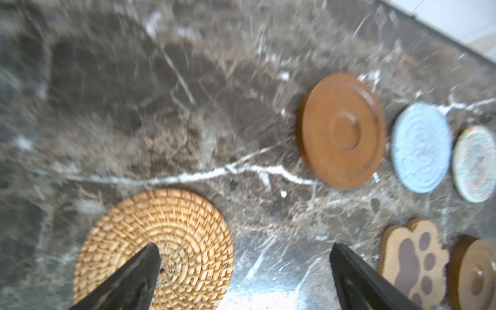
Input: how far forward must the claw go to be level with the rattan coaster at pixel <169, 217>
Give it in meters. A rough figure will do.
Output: Something like 0.04m.
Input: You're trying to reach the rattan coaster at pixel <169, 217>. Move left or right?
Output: Left, that's it.
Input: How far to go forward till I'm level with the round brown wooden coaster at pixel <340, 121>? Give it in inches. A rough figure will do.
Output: Approx. 4in.
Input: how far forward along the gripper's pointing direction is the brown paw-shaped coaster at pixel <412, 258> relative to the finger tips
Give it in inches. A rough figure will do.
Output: Roughly 3in ahead of the tips.
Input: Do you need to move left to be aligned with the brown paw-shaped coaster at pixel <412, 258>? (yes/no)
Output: no
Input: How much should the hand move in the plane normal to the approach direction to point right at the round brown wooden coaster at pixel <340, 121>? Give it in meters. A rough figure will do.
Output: It's 0.10m to the right and 0.04m up.
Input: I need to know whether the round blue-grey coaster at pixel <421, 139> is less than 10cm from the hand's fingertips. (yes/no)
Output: no
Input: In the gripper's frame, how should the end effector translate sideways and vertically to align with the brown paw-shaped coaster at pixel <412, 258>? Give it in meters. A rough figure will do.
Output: It's 0.20m to the right and 0.11m down.
